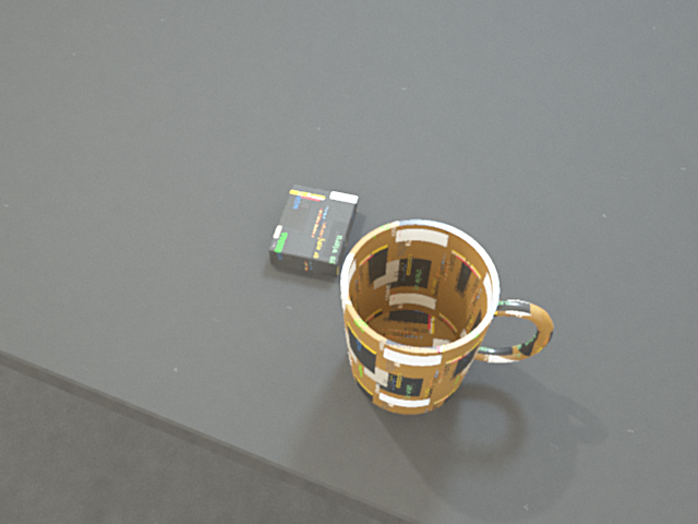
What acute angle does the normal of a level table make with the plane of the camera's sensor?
56 degrees

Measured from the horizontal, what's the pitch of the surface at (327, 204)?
0 degrees

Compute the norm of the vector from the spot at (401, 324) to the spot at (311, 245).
9.1 cm

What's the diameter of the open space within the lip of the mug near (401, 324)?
8.7 cm

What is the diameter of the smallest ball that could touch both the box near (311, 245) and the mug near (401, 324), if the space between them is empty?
4.5 cm

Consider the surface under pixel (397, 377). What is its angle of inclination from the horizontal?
87 degrees

